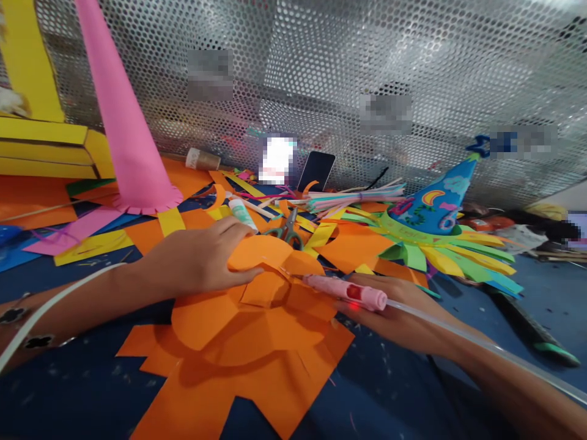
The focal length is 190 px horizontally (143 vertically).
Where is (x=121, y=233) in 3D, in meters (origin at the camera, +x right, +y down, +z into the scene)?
(-0.274, 0.028, 0.288)

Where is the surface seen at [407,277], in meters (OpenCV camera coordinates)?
(0.208, 0.140, 0.364)

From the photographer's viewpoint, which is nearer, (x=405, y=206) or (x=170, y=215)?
(x=170, y=215)

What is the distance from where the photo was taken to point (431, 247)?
0.388 meters

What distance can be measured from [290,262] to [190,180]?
35.3cm

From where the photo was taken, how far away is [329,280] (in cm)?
23.9

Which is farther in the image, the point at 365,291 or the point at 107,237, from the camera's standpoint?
the point at 107,237

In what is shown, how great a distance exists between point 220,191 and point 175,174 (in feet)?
0.518

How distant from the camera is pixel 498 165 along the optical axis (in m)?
0.648

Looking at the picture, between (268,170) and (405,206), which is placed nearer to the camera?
(405,206)

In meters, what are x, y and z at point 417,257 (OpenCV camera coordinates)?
(0.211, 0.084, 0.339)

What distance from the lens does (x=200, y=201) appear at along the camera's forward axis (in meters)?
0.398

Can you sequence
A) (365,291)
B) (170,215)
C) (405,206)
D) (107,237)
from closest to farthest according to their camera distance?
(365,291) → (107,237) → (170,215) → (405,206)

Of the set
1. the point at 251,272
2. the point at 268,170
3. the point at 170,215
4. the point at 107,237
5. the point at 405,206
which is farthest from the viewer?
the point at 268,170

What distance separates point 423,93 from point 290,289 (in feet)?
4.905

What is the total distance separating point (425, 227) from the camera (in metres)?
0.378

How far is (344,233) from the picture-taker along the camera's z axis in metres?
0.384

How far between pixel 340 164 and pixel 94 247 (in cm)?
124.0

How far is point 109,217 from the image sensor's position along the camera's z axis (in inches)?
12.02

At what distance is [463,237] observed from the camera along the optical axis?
0.428 meters

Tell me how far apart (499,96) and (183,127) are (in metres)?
1.862

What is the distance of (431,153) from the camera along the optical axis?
1185mm

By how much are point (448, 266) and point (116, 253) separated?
1.676 feet
